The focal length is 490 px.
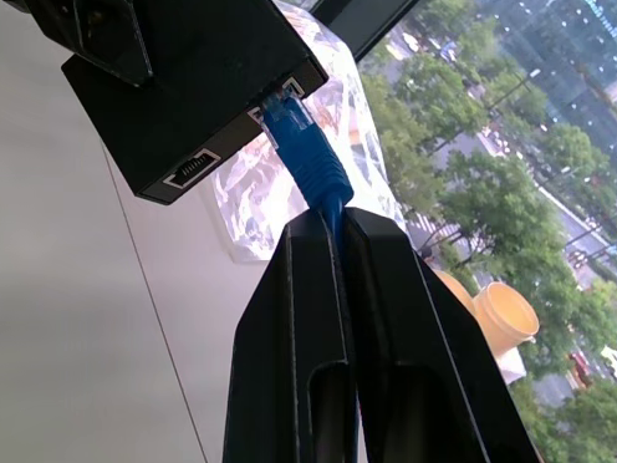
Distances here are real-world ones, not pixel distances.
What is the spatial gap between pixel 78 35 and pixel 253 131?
0.050 m

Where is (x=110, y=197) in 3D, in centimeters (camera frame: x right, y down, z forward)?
(-14.9, -2.6, 35.9)

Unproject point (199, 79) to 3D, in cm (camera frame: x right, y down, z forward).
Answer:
(-2.7, -3.9, 12.1)

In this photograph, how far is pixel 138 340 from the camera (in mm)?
305

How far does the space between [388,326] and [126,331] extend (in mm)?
272

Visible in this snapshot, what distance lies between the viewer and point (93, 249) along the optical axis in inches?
12.63

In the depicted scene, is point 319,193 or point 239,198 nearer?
point 319,193

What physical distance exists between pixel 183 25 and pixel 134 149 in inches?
1.35

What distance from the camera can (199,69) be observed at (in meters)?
0.121

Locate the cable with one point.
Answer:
(305, 156)

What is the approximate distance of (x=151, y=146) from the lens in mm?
124

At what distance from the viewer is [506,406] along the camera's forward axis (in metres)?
0.061

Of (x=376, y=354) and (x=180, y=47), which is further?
(x=180, y=47)

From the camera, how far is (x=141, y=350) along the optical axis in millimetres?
301

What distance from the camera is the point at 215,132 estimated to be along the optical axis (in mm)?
122

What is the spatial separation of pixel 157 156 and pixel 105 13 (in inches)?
1.49

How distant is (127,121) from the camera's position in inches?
4.92

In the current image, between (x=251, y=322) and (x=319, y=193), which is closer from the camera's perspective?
(x=251, y=322)
